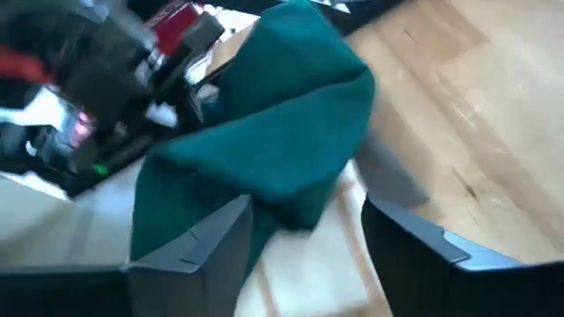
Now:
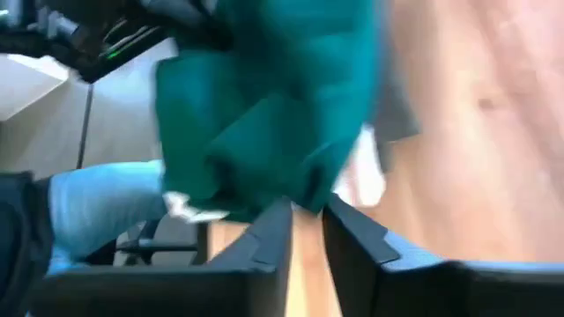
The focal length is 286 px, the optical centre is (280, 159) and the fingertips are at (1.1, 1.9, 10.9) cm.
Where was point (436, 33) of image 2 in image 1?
[410, 129]
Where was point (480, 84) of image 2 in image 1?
[461, 170]
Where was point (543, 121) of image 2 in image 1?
[537, 206]
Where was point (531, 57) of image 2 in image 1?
[502, 141]
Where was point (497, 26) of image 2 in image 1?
[462, 115]
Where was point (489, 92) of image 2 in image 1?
[472, 178]
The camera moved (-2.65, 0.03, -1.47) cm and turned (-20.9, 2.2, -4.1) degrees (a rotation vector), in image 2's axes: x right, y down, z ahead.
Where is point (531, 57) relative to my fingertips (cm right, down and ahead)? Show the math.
In image 1: (502, 141)
Lens distortion: small
With the camera's turn undone = (502, 141) rotated by (20.9, -2.2, 4.1) degrees = (507, 48)
Parallax in x = 507 - 531 = -24 px
Pixels from centre = 507 - 280 = 227 px
Depth = (focal length · move right - pixels from centre · move ahead) / parallax = (286 · (-2.65) - 227 · (-1.47)) / (-24) = (-757.9 - (-333.69)) / (-24) = -424.21 / (-24) = 17.7 cm
Right of the camera ≈ 15.8 cm
Down from the camera ≈ -6.4 cm
Offset = (right, down, depth) - fingertips = (15.8, -6.4, 17.7) - (1.1, 1.9, 10.9) = (14.7, -8.3, 6.8) cm
Would the fingertips close on that exact spot? no
